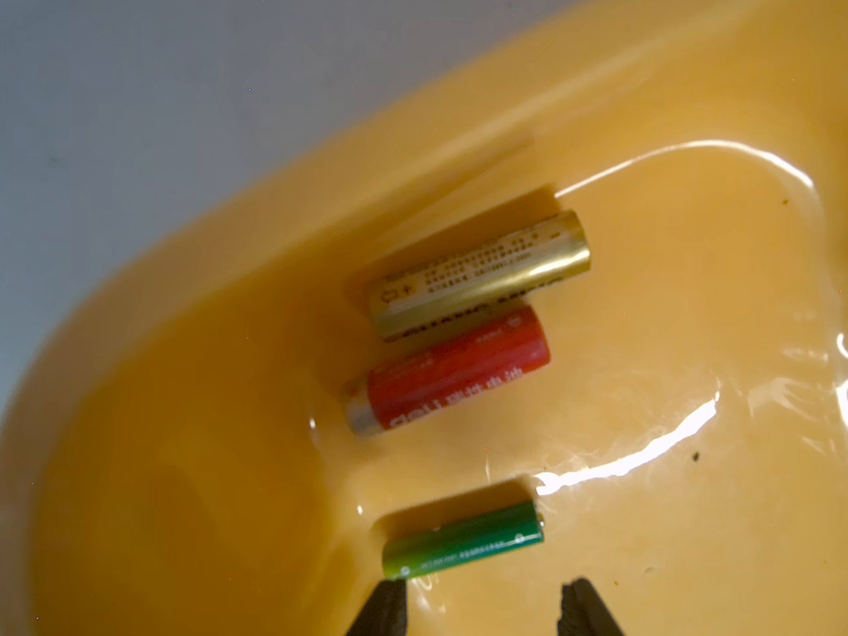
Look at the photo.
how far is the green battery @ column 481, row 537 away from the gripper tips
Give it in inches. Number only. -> 1.0
